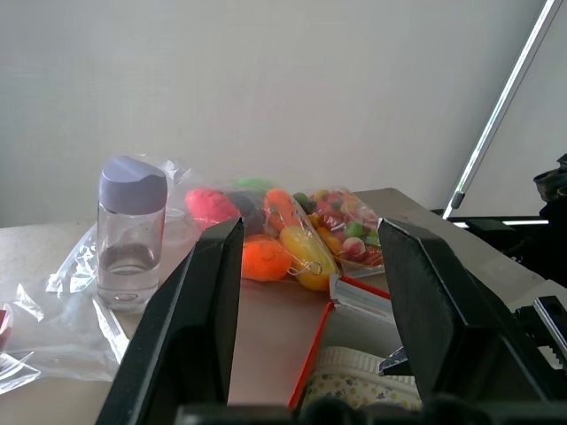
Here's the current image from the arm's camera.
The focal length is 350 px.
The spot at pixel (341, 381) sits 25 centimeters from the camera.
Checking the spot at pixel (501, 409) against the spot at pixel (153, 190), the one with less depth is the spot at pixel (501, 409).
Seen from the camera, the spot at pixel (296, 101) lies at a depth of 74 centimeters.
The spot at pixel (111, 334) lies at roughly 27 centimeters from the camera.
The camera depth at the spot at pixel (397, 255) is 9 centimeters.
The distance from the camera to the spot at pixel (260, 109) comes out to 69 centimeters.
